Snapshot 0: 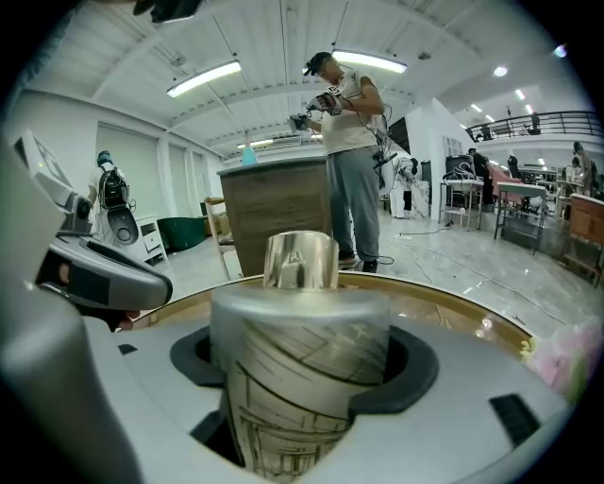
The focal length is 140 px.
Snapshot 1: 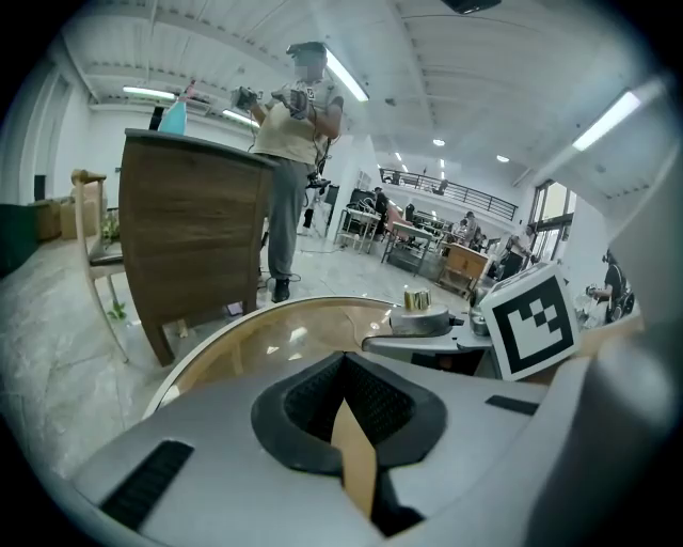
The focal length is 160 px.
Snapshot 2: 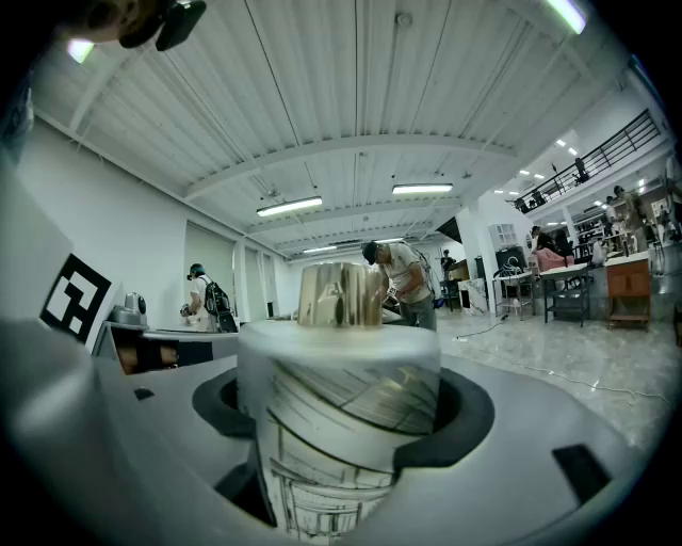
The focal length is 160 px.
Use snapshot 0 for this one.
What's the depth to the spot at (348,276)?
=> About 225 millimeters.
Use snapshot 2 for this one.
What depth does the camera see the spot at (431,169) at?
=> Around 2364 millimeters.
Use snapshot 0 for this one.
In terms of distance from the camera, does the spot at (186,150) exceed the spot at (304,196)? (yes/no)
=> yes
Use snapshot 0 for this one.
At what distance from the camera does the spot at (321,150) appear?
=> 4568 millimeters.
